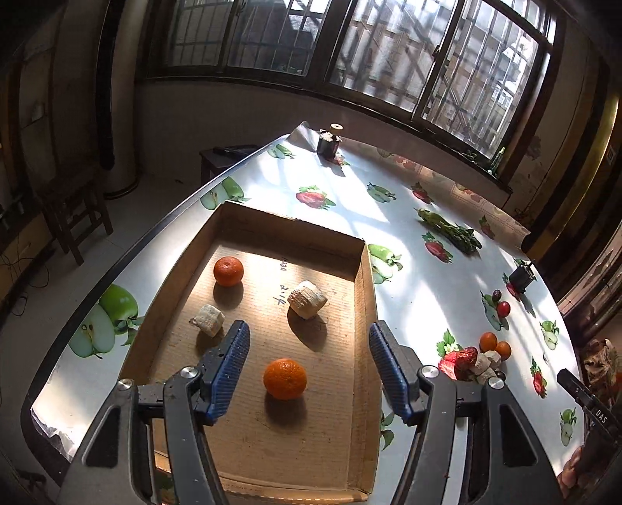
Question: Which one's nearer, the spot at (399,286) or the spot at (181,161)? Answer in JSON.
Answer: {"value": "spot at (399,286)"}

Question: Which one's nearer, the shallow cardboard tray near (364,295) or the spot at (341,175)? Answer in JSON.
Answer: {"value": "shallow cardboard tray near (364,295)"}

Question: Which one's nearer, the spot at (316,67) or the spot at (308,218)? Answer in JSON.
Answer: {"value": "spot at (308,218)"}

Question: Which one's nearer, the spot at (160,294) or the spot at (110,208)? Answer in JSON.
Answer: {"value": "spot at (160,294)"}

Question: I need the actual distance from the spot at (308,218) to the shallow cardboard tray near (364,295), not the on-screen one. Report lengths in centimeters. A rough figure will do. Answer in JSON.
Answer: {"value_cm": 17}

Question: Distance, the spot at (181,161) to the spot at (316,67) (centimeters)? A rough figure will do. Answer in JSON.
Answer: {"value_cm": 114}

